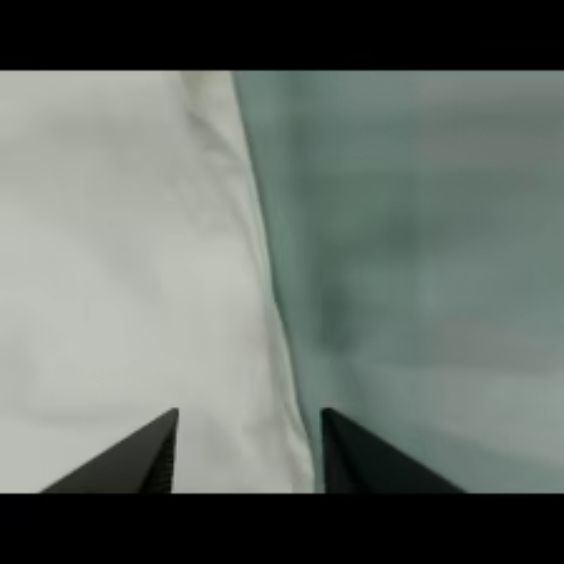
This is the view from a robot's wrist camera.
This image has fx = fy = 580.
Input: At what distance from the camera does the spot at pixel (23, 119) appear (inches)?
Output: 7.5 inches
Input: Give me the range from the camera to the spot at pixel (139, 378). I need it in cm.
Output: 24.1 centimetres
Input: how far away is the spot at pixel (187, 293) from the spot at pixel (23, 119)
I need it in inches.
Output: 3.1 inches
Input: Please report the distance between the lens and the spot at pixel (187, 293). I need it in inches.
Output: 7.9 inches
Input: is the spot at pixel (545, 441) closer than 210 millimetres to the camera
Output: yes
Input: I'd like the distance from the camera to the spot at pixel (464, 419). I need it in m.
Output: 0.178 metres
